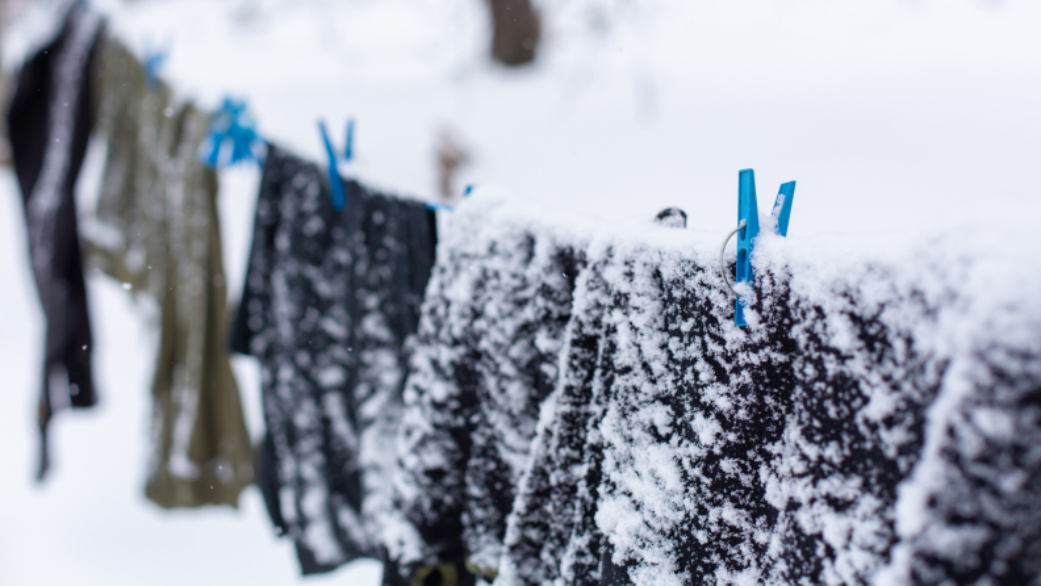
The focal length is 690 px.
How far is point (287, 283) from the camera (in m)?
0.777
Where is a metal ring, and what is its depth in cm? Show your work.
Location: (720, 256)
Endpoints: (727, 288), (741, 220)
Apparent size = √((741 − 727)² + (288 − 220)²) = 69 px
Physical size ≈ 3.4 cm
Depth = focal length × physical size / apparent size = 690 × 3.4 / 69 = 34.0 cm
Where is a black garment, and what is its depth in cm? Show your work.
Location: (330, 351)
Endpoints: (322, 174), (330, 568)
Apparent size = √((330 − 322)² + (568 − 174)²) = 394 px
Physical size ≈ 43.7 cm
Depth = focal length × physical size / apparent size = 690 × 43.7 / 394 = 76.5 cm
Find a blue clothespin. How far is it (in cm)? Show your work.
Location: (752, 231)
Endpoints: (734, 322), (753, 171)
Apparent size = √((753 − 734)² + (322 − 171)²) = 152 px
Physical size ≈ 7.5 cm
Depth = focal length × physical size / apparent size = 690 × 7.5 / 152 = 34.0 cm
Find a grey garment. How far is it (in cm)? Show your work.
Location: (172, 283)
Endpoints: (117, 42), (212, 503)
Apparent size = √((212 − 117)² + (503 − 42)²) = 471 px
Physical size ≈ 70.9 cm
Depth = focal length × physical size / apparent size = 690 × 70.9 / 471 = 103.9 cm
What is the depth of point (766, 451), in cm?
34.5
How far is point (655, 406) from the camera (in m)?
0.389
